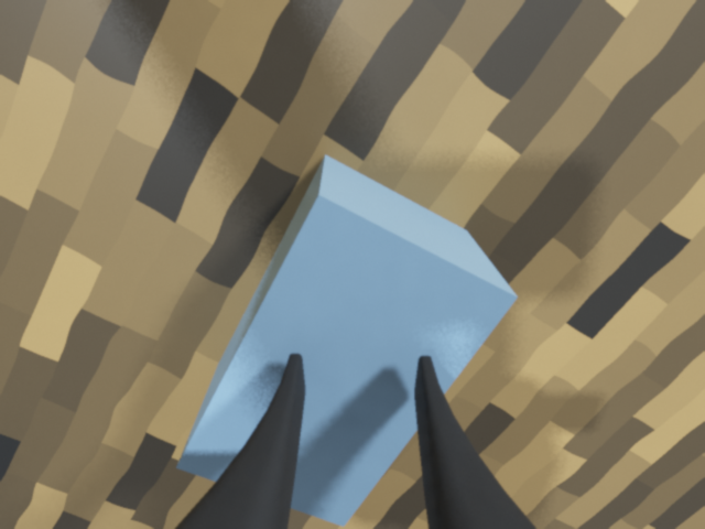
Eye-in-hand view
The distance from the camera to the point at (621, 241) comes out to 0.155m.
Straight-line range from the fingertips to the block at (350, 335): 0.010m.
Centering the tool tip on the point at (419, 78) calls for a sideways translation of 0.016m to the right.
Along the gripper's pointing direction, the point at (31, 342) lies ahead of the fingertips by 0.038m.
The side offset from the fingertips to the point at (31, 342) works out to 0.117m to the left.
The lateral offset of the point at (621, 241) from the gripper fingertips is 0.087m to the right.
